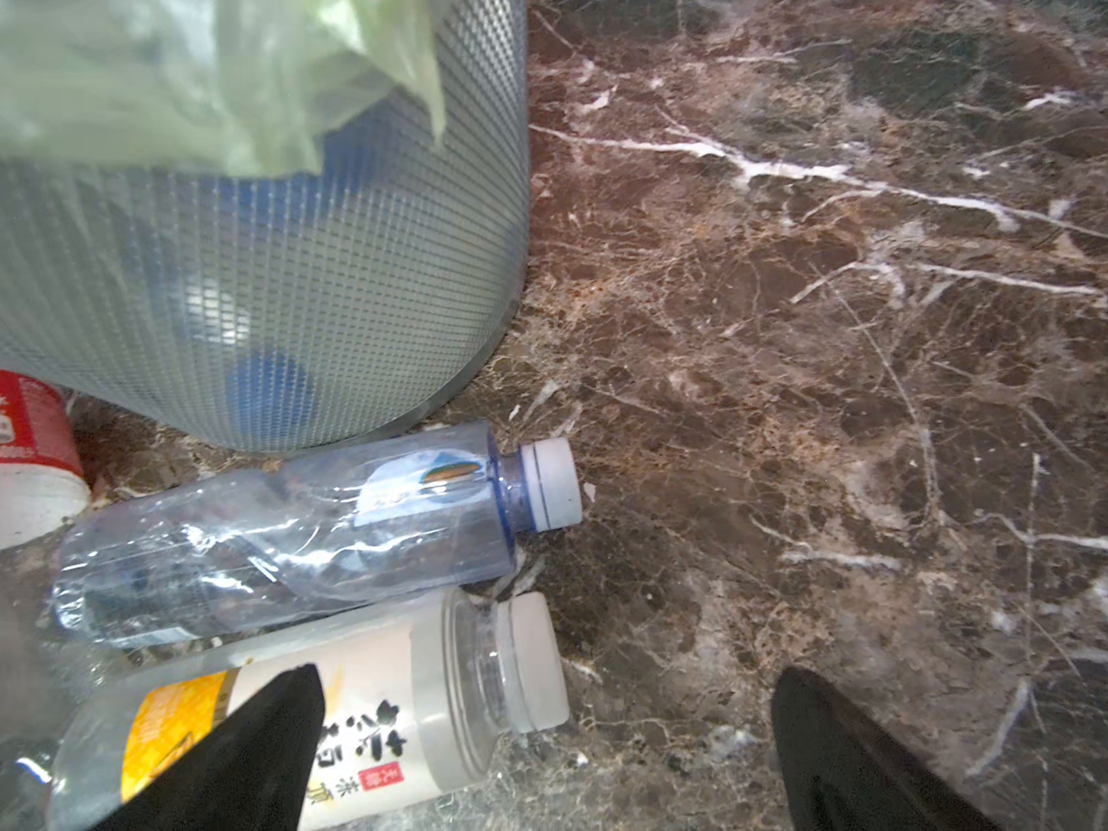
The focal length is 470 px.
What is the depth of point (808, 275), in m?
0.24
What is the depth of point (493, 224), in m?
0.17
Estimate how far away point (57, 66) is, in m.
0.05
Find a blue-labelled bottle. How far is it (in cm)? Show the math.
Pixel: (376, 521)
Edges: (53, 590), (576, 478)
Apparent size = √((576 - 53)² + (590 - 478)²) = 535 px
True size ≈ 18.0 cm
Depth = focal length × true size / apparent size = 470 × 18.0 / 535 = 15.8 cm
